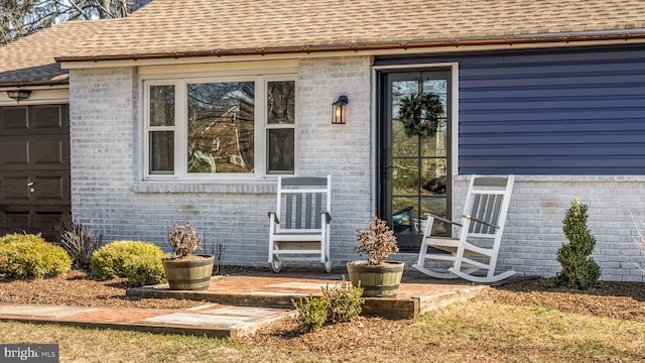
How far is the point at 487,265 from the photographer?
29.9ft

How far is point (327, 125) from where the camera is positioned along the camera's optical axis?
10.3 meters

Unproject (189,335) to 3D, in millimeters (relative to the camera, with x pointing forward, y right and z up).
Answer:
(6422, -1033, -1198)

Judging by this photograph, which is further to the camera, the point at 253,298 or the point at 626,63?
the point at 626,63

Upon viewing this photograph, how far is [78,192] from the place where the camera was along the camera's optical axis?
37.7ft

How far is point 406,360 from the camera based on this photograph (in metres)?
5.71

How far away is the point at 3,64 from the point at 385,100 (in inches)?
274

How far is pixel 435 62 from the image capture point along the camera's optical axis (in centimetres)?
993

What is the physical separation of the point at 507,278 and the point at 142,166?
5.20 meters

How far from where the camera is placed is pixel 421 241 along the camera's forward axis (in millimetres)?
10117

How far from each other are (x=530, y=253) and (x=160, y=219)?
4.86 meters

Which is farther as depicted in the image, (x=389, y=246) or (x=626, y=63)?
(x=626, y=63)

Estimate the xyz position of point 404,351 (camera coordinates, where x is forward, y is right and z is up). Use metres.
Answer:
(5.95, 0.59, -1.23)

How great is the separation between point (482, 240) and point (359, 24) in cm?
321

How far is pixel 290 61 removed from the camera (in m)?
10.7

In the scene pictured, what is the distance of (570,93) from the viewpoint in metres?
9.43

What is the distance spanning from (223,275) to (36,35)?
7.81m

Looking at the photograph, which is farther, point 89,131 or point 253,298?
point 89,131

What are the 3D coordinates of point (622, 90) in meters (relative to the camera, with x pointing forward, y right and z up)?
(9.27, 3.37, 1.03)

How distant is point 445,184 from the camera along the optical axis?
10.1 metres

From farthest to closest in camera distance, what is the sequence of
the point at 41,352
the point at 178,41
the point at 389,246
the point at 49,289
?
the point at 178,41 → the point at 49,289 → the point at 389,246 → the point at 41,352

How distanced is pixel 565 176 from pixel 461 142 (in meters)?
1.27

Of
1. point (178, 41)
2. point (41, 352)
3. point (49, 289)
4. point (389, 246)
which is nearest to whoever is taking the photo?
point (41, 352)
